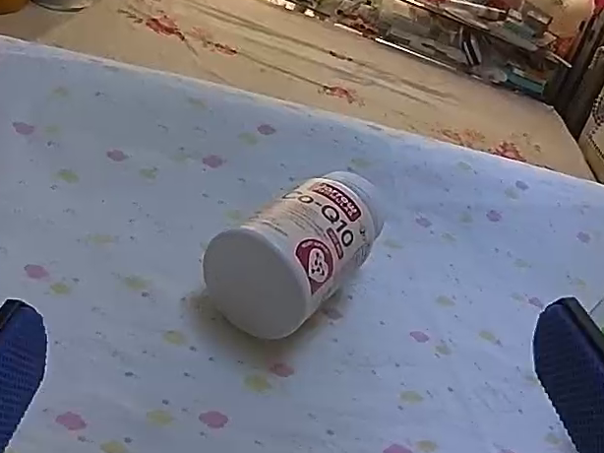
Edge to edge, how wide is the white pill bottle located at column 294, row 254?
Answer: 44 millimetres.
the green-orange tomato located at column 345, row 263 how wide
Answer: No green-orange tomato in view.
